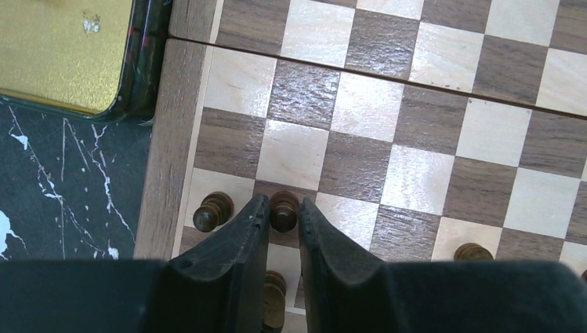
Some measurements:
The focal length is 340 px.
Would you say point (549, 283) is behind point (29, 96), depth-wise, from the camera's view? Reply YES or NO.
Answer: NO
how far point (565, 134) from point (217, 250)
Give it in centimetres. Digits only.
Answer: 17.0
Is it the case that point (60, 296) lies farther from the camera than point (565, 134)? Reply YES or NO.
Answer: NO
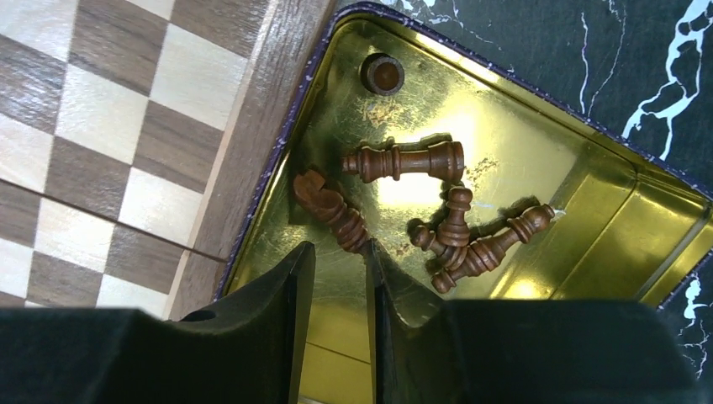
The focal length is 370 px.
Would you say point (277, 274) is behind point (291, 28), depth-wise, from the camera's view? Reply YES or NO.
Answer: NO
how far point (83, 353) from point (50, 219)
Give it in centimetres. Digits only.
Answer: 16.9
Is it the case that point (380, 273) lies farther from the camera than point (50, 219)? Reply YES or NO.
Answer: NO
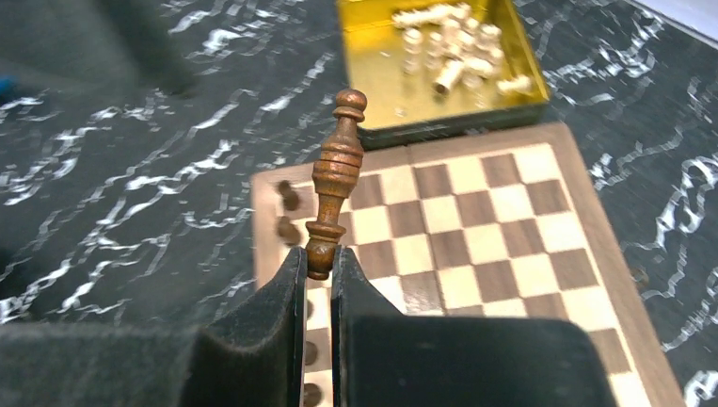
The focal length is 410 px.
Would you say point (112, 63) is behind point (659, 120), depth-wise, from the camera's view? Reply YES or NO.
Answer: NO
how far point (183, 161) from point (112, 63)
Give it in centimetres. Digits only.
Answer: 31.6
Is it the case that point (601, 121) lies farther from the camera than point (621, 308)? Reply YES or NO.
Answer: YES
